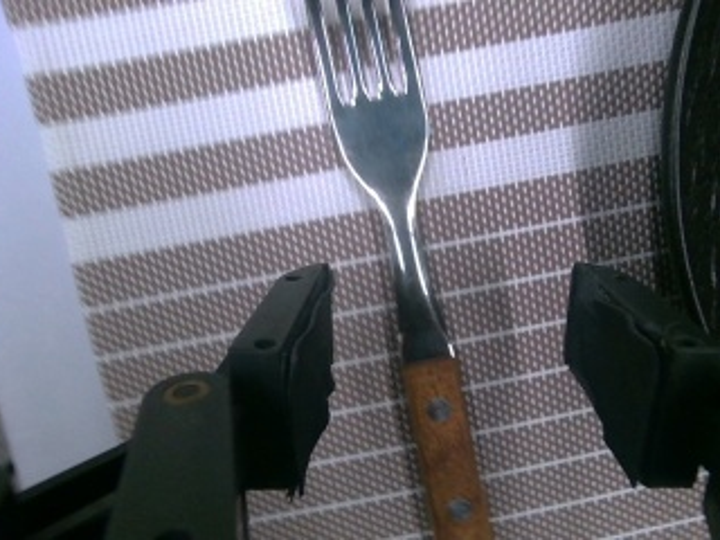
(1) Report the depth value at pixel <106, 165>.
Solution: approx. 4.9 inches
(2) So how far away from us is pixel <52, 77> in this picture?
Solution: approx. 4.8 inches
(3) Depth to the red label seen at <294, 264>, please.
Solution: red label not found
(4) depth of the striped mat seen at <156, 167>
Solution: approx. 4.9 inches
